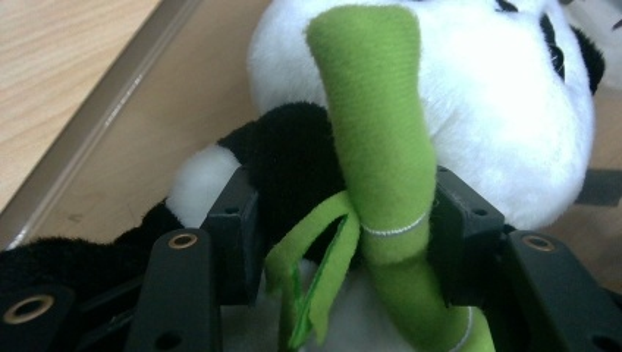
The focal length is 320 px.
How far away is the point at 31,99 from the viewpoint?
8.49 inches

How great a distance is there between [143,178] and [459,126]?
189 mm

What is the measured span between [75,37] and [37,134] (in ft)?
0.255

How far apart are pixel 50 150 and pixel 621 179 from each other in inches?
12.69

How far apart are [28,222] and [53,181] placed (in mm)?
28

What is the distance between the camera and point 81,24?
23.5cm

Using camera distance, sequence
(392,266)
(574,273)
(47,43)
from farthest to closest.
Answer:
(47,43) > (392,266) > (574,273)

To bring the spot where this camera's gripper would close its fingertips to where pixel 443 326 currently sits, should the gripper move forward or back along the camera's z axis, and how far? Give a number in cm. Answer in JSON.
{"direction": "back", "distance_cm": 3.0}

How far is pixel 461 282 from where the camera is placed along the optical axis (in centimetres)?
7.7

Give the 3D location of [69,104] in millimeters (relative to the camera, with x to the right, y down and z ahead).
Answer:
(-165, -49, 216)

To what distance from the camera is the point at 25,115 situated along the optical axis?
212 millimetres

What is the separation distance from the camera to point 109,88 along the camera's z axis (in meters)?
0.222

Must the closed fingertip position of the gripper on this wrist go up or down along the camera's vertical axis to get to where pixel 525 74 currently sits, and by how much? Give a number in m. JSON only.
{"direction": "up", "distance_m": 0.040}

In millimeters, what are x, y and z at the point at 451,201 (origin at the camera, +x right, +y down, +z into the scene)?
(35, 6, 80)

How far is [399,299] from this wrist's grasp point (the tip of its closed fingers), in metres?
0.042

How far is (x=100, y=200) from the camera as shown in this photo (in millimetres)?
200

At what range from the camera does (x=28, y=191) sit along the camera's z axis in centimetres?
19.8

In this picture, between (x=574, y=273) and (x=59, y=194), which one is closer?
(x=574, y=273)

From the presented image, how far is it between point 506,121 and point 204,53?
0.209m

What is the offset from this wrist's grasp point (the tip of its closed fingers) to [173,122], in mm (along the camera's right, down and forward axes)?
(-104, -44, 104)

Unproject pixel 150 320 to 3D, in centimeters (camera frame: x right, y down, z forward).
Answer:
(-2.5, 2.3, 5.0)

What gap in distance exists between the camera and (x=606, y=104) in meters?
0.244

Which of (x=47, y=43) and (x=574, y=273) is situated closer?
(x=574, y=273)

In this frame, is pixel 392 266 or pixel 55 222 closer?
pixel 392 266

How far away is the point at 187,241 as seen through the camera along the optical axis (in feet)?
0.234

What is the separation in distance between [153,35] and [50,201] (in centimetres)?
13.5

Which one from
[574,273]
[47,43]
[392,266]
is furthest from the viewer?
[47,43]
